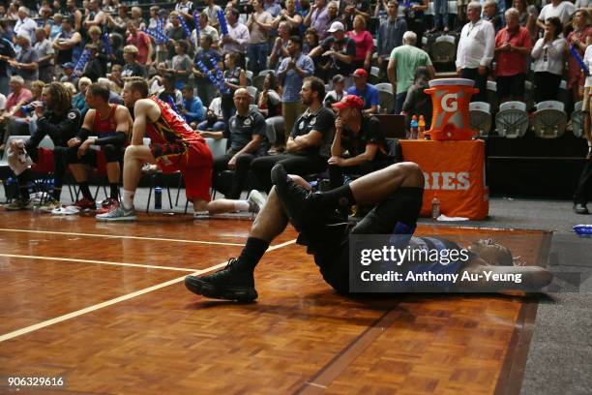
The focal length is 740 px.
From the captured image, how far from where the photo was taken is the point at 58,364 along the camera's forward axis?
3.04m

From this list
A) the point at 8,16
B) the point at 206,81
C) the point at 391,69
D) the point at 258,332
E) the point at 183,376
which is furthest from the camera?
the point at 8,16

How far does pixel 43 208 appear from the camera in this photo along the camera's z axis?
30.1 feet

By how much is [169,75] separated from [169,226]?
5284 mm

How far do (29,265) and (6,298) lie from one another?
43.8 inches

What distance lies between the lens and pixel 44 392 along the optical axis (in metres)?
2.69

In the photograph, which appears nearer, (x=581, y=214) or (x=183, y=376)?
(x=183, y=376)

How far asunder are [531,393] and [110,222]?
6211 millimetres

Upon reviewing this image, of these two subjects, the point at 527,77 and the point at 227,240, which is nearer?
the point at 227,240

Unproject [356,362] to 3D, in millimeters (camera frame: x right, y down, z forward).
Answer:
(253, 689, 3084)

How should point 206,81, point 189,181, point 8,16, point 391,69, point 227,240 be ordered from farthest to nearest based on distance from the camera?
point 8,16
point 206,81
point 391,69
point 189,181
point 227,240

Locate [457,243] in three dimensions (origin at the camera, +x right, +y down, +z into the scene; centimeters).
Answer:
(96, 27, 440)

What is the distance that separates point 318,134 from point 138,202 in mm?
3559

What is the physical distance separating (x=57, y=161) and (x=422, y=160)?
4.53m

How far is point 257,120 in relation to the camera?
928cm

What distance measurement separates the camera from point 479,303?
4.19 metres

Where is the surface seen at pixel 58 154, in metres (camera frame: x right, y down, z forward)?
(-2.96, -0.54, 9.20)

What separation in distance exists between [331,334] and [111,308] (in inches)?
50.5

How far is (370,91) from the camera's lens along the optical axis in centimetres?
1055

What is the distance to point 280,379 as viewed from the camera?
285 centimetres

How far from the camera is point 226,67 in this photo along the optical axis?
1324cm

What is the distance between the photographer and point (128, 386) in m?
2.76

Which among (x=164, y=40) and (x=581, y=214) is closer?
(x=581, y=214)
